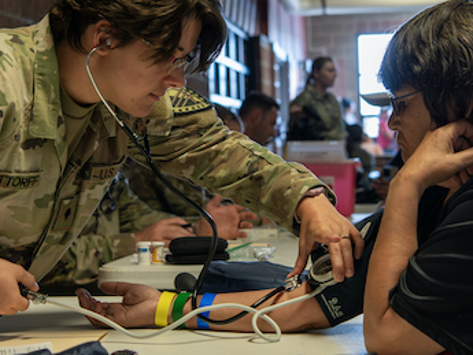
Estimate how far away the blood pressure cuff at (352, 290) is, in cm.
127.1
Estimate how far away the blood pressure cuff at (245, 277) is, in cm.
155.7
